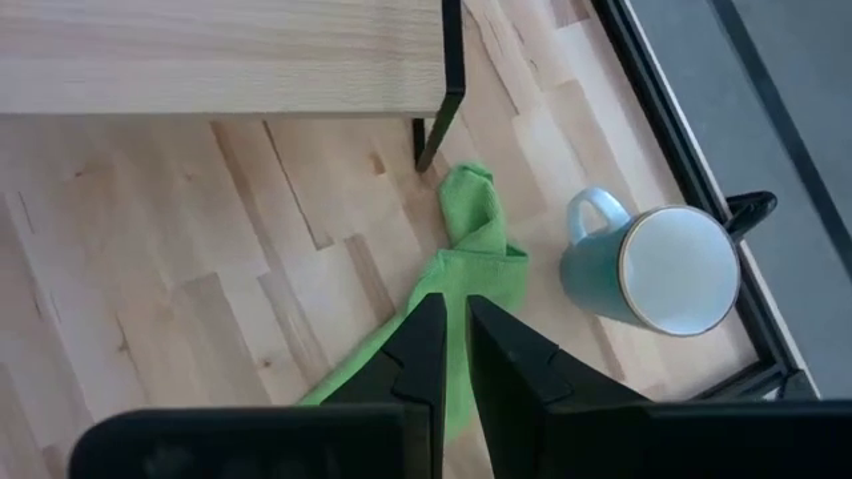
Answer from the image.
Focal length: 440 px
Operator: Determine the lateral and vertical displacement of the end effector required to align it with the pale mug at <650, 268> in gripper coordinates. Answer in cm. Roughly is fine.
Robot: To line the gripper up with the pale mug at <650, 268> in its own frame, it should move 15 centimetres right and 7 centimetres down.
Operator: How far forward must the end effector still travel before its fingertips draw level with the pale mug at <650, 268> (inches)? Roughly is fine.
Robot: Roughly 7 inches ahead of the tips.
